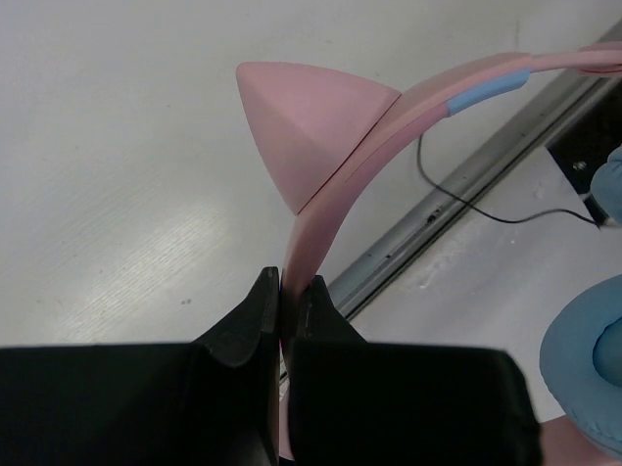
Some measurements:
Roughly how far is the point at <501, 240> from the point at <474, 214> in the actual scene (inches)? 1.7 inches
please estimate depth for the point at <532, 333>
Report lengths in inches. 17.5 inches
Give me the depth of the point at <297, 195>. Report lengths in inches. 4.8 inches
